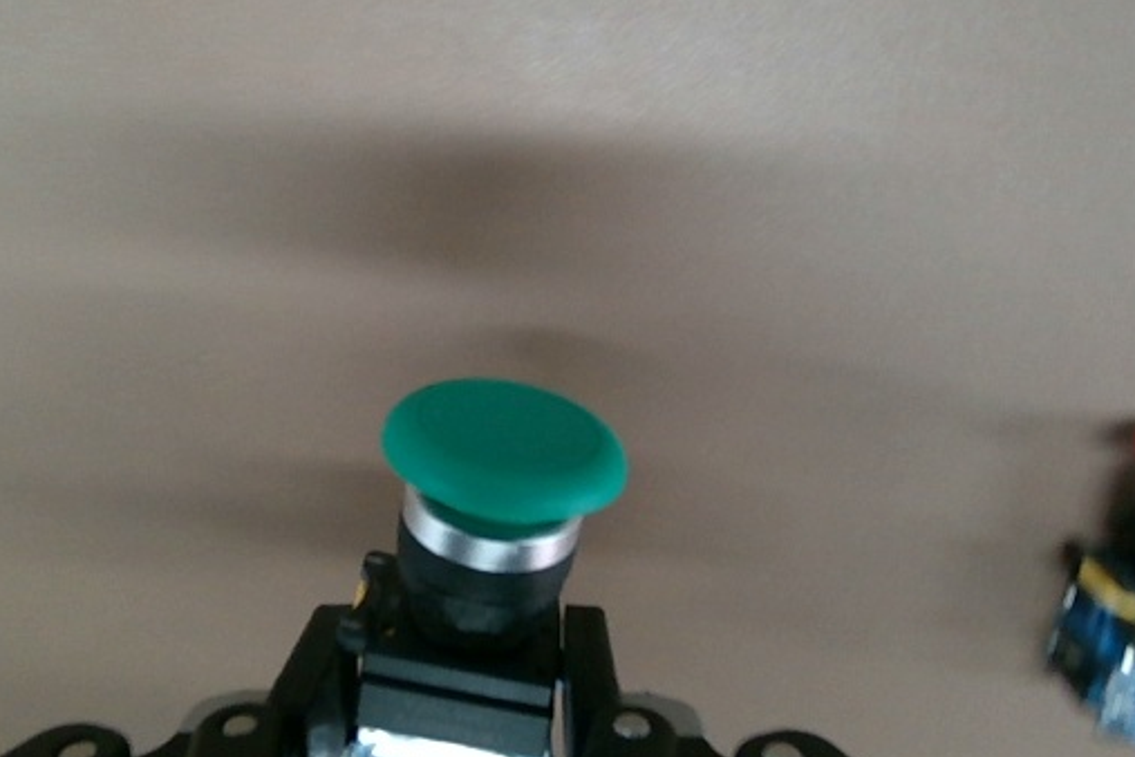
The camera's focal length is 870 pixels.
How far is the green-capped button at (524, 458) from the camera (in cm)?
13.3
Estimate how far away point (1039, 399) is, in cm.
22.8
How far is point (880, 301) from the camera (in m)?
0.224
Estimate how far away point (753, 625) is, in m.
0.249
